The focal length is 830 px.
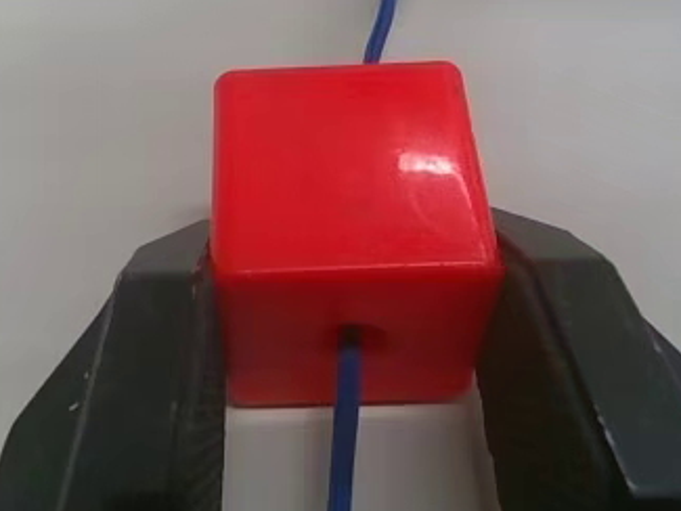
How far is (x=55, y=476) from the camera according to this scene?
62 mm

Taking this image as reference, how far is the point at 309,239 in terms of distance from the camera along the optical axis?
0.082m

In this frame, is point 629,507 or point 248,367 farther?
point 248,367

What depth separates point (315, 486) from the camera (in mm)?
98

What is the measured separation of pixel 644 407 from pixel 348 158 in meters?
0.038

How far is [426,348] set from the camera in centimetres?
9.2

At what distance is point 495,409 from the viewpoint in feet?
0.285

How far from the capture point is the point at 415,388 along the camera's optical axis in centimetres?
9.9

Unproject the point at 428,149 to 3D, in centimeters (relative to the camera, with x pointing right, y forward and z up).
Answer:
(0.9, 8.8, 1.1)

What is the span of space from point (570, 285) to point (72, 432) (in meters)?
0.044

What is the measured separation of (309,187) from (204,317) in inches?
0.75

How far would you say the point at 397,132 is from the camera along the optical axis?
8.9cm

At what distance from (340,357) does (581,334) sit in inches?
1.11

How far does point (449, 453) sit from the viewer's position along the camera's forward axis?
10.0 cm

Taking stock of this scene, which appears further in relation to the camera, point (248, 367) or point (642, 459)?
point (248, 367)

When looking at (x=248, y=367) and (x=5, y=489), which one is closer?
(x=5, y=489)

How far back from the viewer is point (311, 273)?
80mm

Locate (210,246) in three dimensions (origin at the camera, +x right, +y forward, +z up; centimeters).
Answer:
(-1.3, 8.4, 0.1)

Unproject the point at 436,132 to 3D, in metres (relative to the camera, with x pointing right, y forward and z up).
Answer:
(0.010, 0.090, 0.013)

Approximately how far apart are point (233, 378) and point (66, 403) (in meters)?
0.030
